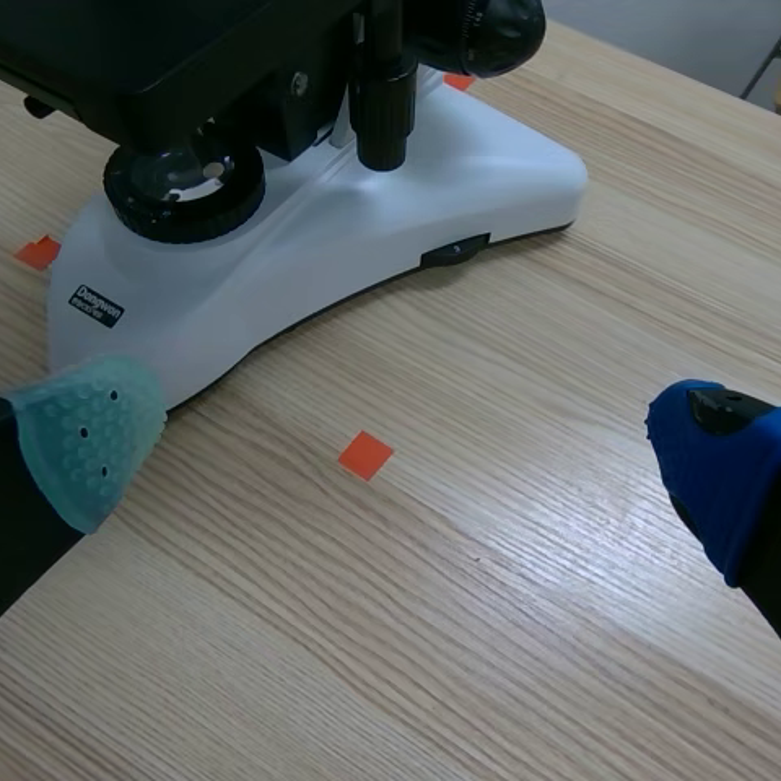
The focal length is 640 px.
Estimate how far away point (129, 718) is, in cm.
23.7
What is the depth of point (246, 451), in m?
0.295
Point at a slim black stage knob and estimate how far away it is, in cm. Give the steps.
Location: (383, 101)
Opposite edges: (350, 84), (415, 87)
Apparent span = sqrt((415 - 350)^2 + (87 - 84)^2) = 65 px
True span: about 2.5 cm
Depth = focal length * true span / apparent span = 640 * 2.5 / 65 = 24.6 cm
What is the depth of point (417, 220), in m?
0.319
